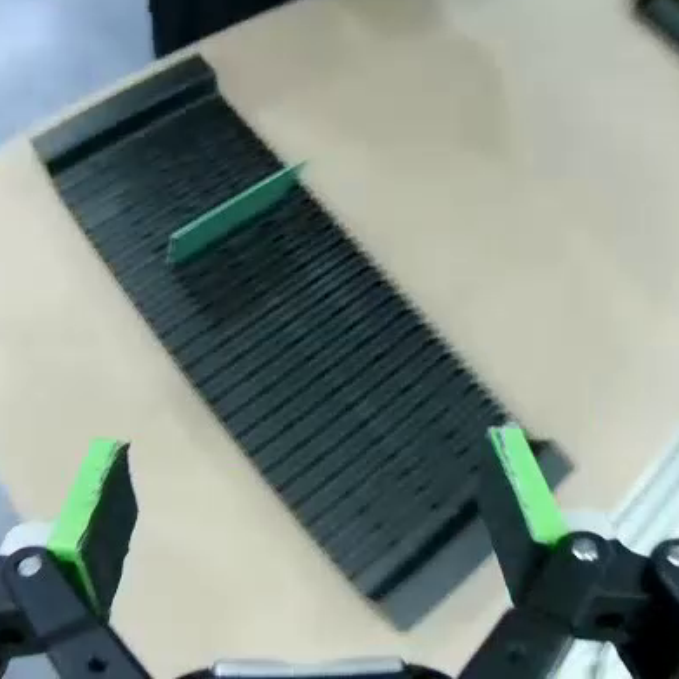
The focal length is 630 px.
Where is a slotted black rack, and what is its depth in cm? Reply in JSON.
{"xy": [358, 414], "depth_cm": 45.3}
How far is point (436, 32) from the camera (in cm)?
68.3
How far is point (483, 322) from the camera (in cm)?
52.2
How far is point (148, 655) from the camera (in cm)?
37.5
